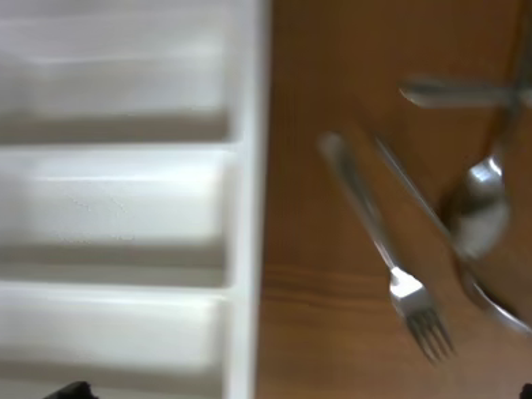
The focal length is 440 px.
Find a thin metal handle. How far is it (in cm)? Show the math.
Location: (331, 143)
Edge pixels: (325, 133), (399, 262)
Span in pixels = √((399 - 325)² + (262 - 133)²) = 149 px
True span ≈ 11.3 cm
Distance = focal length × true span / span in pixels = 440 × 11.3 / 149 = 33.4 cm
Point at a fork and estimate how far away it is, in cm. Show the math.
Location: (410, 294)
Edge pixels: (328, 133), (440, 359)
Span in pixels = √((440 - 328)² + (359 - 133)²) = 252 px
True span ≈ 19.0 cm
Distance = focal length × true span / span in pixels = 440 × 19.0 / 252 = 33.2 cm
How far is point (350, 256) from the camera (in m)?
0.337
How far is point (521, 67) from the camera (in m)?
0.318
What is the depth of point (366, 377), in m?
0.335
